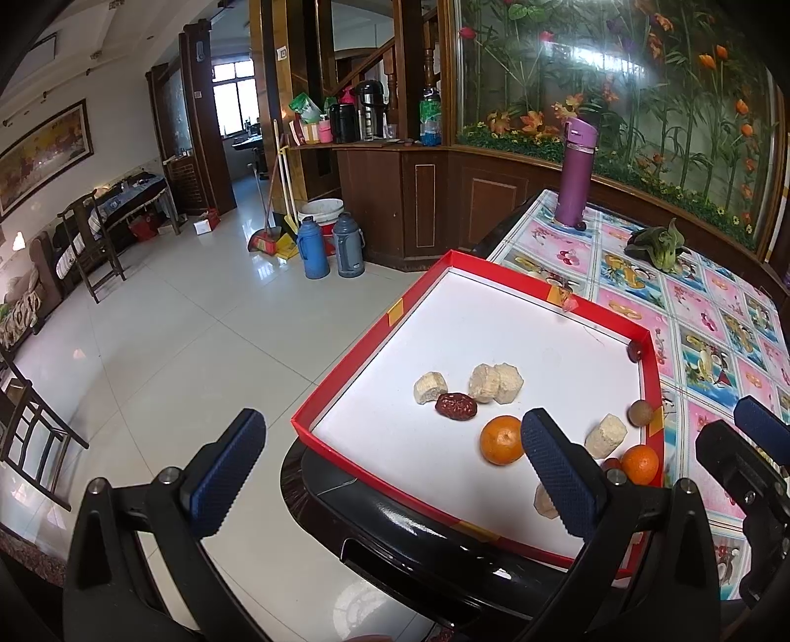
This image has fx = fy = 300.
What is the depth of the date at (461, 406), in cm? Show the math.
Physical size ~ 3.0 cm
Edge pixels: (435, 406), (477, 406)
Size in pixels = 477 - 435 = 42 px
Depth = focal length * physical size / size in pixels = 300 * 3.0 / 42 = 21.4 cm
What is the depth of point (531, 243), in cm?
43.7
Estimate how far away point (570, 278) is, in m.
0.38
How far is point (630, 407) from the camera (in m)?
0.20
